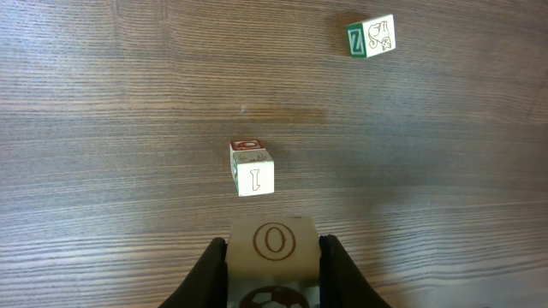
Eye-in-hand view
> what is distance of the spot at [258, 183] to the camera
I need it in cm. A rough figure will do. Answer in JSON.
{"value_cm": 23}
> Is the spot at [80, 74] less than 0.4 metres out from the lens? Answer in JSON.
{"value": true}
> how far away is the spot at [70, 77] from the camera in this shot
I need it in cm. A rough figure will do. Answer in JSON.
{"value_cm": 22}
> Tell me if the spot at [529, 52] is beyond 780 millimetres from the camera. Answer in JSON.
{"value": false}
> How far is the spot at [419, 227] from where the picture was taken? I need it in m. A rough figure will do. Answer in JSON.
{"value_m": 0.38}
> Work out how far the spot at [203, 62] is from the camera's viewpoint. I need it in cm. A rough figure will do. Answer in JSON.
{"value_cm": 24}
